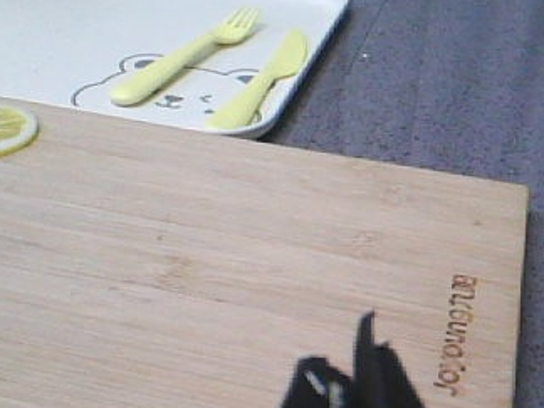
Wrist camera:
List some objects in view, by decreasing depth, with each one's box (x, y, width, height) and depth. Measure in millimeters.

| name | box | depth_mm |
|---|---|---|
| yellow knife | [207, 30, 100, 99] | 564 |
| yellow fork | [109, 8, 150, 98] | 507 |

